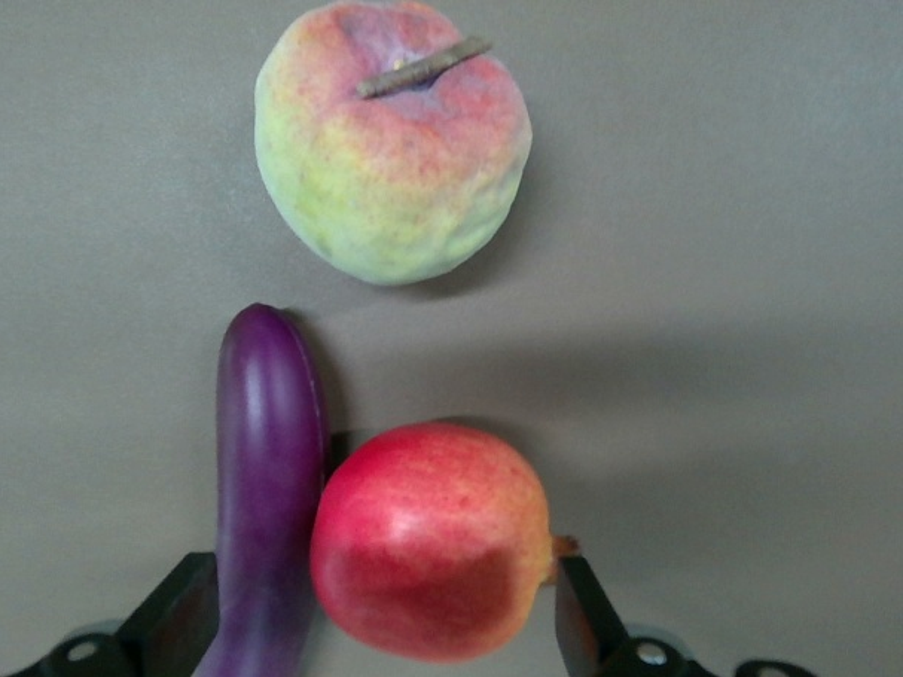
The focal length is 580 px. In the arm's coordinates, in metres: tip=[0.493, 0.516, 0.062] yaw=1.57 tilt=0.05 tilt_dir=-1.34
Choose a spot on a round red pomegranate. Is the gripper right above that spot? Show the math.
Round red pomegranate: at (432, 542)
Where the gripper would land: (392, 569)
Offset right in the picture ≈ 0.012 m
Offset up in the picture ≈ 0.009 m
Picture right, in the arm's axes = (cos(yaw), sin(yaw)) = (cos(1.57), sin(1.57)) = (0.001, 1.000)
Picture up, in the arm's axes = (-sin(yaw), cos(yaw)) = (-1.000, 0.001)
Move = offset right * picture right + offset up * picture up = 0.012 * (0.001, 1.000) + 0.009 * (-1.000, 0.001) = (-0.009, 0.012) m
New position = tip + move = (0.493, 0.516) + (-0.009, 0.012) = (0.484, 0.528) m
Distance to move = sqrt((-0.009)^2 + 0.012^2) = 0.015 m
Lined up (within 0.02 m)? 0.015 < 0.02, so yes
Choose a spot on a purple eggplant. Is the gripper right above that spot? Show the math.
Purple eggplant: at (272, 423)
Where the gripper would land: (392, 569)
Offset right in the picture ≈ -0.041 m
Offset up in the picture ≈ 0.036 m
Picture right, in the arm's axes = (cos(yaw), sin(yaw)) = (cos(1.57), sin(1.57)) = (0.001, 1.000)
Picture up, in the arm's axes = (-sin(yaw), cos(yaw)) = (-1.000, 0.001)
Move = offset right * picture right + offset up * picture up = -0.041 * (0.001, 1.000) + 0.036 * (-1.000, 0.001) = (-0.036, -0.041) m
New position = tip + move = (0.493, 0.516) + (-0.036, -0.041) = (0.457, 0.475) m
Distance to move = sqrt((-0.036)^2 + (-0.041)^2) = 0.055 m
Lined up (within 0.02 m)? 0.055 >= 0.02, so no
